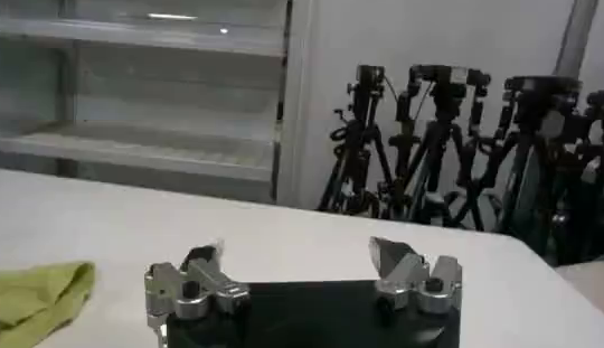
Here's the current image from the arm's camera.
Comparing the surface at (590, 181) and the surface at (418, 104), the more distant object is the surface at (418, 104).
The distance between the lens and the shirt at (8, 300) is 0.32m.
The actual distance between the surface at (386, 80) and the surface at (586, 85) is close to 0.81m.
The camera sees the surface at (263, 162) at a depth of 1.18m.
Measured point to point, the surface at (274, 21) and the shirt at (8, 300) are 1.28m apart.
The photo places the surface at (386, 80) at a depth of 1.52m.
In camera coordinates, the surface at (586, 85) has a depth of 1.52m.
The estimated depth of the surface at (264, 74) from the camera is 1.39m.
